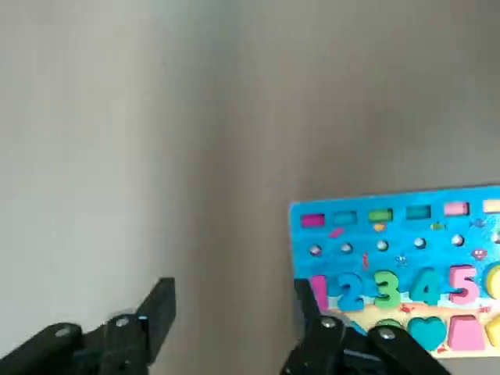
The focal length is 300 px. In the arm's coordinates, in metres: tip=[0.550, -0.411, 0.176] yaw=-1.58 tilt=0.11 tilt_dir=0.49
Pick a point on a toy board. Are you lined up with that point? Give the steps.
Toy board: at (398, 273)
Spot straight below the gripper: (255, 231)
Gap right in the picture ≈ 0.154 m
Gap up in the picture ≈ -0.043 m
Picture right, in the arm's axes = (cos(yaw), sin(yaw)) = (cos(-1.58), sin(-1.58)) = (-0.009, -1.000)
Picture up, in the arm's axes = (-sin(yaw), cos(yaw)) = (1.000, -0.009)
Move = gap right × picture right + gap up × picture up = 0.154 × (-0.009, -1.000) + (-0.043) × (1.000, -0.009) = (-0.044, -0.154) m
Goal = tip + move = (0.550, -0.411) + (-0.044, -0.154) = (0.506, -0.565) m
Distance to move = √((-0.044)² + (-0.154)²) = 0.160 m
Lined up (within 0.02 m)? 0.160 ≥ 0.02, so no
